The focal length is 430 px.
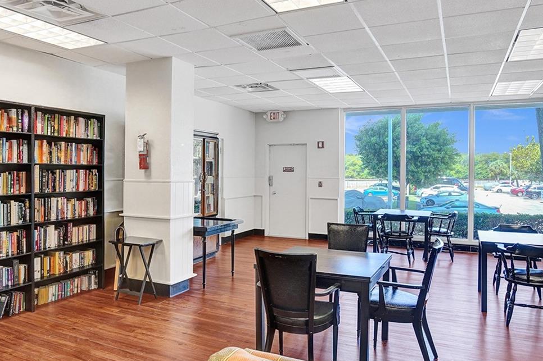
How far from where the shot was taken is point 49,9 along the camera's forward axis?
3.50 meters

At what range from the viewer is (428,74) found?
6.01 m

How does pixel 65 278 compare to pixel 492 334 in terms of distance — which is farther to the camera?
pixel 65 278

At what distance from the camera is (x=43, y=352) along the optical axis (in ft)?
11.6

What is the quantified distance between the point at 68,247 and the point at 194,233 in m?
1.58

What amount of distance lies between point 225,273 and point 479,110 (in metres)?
5.84

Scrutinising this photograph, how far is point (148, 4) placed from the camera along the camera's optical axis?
344cm

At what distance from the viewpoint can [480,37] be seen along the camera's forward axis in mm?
4361

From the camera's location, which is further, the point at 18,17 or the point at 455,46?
the point at 455,46

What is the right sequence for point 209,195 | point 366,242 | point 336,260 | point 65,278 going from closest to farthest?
1. point 336,260
2. point 366,242
3. point 65,278
4. point 209,195

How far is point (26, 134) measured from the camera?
15.3 feet

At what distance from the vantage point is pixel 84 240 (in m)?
5.32

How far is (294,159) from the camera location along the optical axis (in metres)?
9.76

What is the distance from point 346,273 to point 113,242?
10.1 ft

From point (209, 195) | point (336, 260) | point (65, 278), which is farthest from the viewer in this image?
point (209, 195)

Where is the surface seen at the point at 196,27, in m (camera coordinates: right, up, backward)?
(-0.71, 1.44, -4.01)

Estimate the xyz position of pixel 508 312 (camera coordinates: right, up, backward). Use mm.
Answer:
(2341, -1309, -4462)

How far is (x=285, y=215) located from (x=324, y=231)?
941mm

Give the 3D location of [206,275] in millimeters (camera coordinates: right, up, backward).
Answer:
(-946, -1353, -6147)

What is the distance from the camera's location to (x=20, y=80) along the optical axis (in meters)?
4.68

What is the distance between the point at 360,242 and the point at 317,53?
2154 mm

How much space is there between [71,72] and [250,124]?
492cm

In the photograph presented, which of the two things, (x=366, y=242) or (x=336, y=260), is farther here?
(x=366, y=242)
